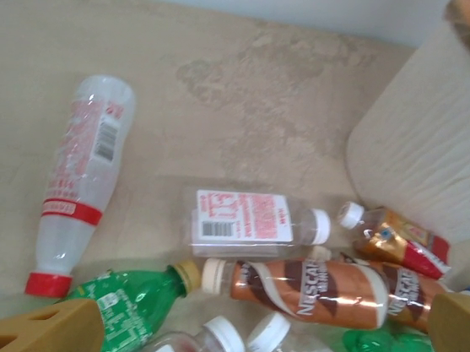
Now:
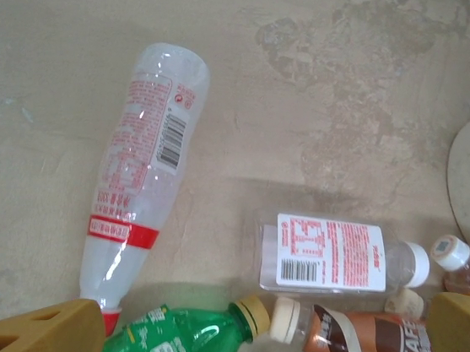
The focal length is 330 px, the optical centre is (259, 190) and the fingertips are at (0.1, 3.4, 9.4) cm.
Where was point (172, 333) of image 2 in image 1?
[116, 286]
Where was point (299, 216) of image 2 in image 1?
[215, 191]
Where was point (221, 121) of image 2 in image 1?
[152, 136]
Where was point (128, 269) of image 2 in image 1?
[77, 240]
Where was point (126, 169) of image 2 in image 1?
[70, 161]
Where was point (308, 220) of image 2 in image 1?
[223, 193]
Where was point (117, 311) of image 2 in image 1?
[70, 276]
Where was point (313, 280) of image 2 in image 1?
[229, 235]
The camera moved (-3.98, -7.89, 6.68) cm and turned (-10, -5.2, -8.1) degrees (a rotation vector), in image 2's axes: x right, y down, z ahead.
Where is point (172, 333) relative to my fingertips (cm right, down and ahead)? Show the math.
Match in image 1: (116, 286)
Lens distortion: small
Without the rotation = (116, 286) rotated by (10, 5.2, 8.1) degrees = (147, 206)
Shift in y = 206 - 333 = -127 px
Pixels from centre = 206 - 190 = 16 px
Depth = (focal length · move down - pixels from centre · move ahead) / shift = (330 · (-7.89) - 16 · 6.68) / (-127) = (-2603.7 - 106.88) / (-127) = -2710.58 / (-127) = 21.3 cm
Right of the camera = (x - centre x) · depth / focal length = (172 - 259) · 21.3 / 330 = -5.6 cm
Down from the camera = (y - centre y) · depth / focal length = (333 - 190) · 21.3 / 330 = 9.2 cm
From the fingertips = (right, down, depth) - fingertips = (-5.6, 9.2, 21.3) - (0.1, 3.4, 9.4) = (-5.7, 5.8, 11.9) cm
Between the fingers? no
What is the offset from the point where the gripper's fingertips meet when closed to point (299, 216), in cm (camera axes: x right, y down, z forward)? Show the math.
Match in image 1: (215, 191)
Lens distortion: small
Without the rotation = (215, 191) rotated by (10, 5.2, 8.1) degrees = (249, 129)
Shift in y = 129 - 216 = -87 px
Pixels from centre = 129 - 190 = -61 px
Depth = (focal length · move down - pixels from centre · move ahead) / shift = (330 · (-7.89) - (-61) · 6.68) / (-87) = (-2603.7 - (-407.48)) / (-87) = -2196.22 / (-87) = 25.2 cm
Right of the camera = (x - centre x) · depth / focal length = (299 - 259) · 25.2 / 330 = 3.1 cm
Down from the camera = (y - centre y) · depth / focal length = (216 - 190) · 25.2 / 330 = 2.0 cm
From the fingertips = (right, down, depth) - fingertips = (3.1, 2.0, 25.2) - (0.1, 3.4, 9.4) = (3.0, -1.4, 15.8) cm
Between the fingers? no
